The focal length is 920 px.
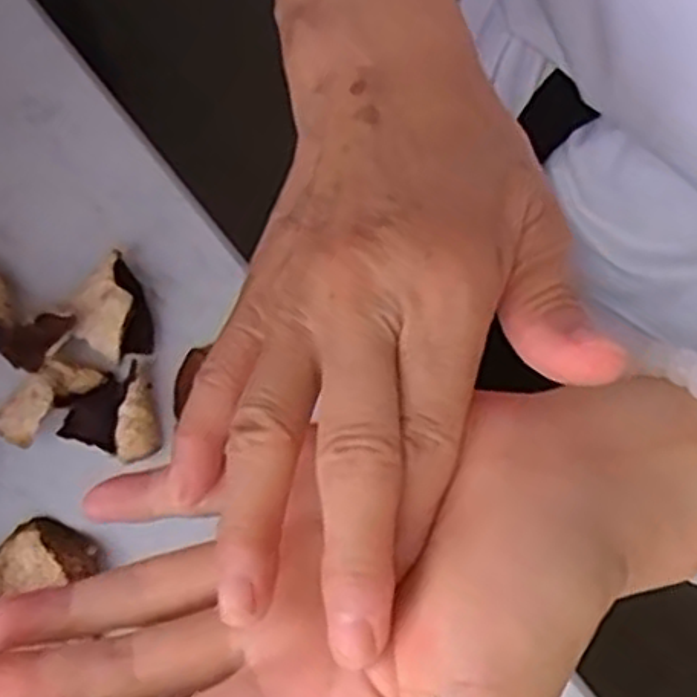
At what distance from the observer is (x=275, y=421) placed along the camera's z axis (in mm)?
219

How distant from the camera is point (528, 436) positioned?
0.222 meters

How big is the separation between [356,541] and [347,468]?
17 mm

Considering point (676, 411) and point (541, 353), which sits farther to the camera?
point (676, 411)

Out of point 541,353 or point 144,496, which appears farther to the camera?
point 144,496

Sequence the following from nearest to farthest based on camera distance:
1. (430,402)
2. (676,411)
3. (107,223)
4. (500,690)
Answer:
1. (500,690)
2. (430,402)
3. (676,411)
4. (107,223)

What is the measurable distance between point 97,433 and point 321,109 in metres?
0.150

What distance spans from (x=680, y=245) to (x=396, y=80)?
0.194 meters

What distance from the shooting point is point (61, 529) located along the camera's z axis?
12.92 inches

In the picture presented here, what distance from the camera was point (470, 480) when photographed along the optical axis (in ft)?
0.714

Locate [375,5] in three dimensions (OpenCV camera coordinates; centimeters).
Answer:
(0.8, -9.5, 25.7)

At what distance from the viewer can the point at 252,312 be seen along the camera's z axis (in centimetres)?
24.9

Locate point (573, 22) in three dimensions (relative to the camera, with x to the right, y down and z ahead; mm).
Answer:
(81, -117, 328)

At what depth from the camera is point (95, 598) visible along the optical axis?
9.40 inches

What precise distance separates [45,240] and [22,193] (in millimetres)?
23

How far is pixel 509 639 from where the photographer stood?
19.4cm

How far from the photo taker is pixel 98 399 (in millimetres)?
337

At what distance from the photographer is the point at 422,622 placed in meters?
0.204

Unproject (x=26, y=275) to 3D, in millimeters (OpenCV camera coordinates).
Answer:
(-125, -28, 365)

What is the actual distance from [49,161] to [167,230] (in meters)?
0.058

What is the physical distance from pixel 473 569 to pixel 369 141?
0.367 feet

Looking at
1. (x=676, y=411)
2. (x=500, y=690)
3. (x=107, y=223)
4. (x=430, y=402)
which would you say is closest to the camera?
(x=500, y=690)

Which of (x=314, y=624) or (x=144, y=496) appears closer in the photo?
(x=314, y=624)
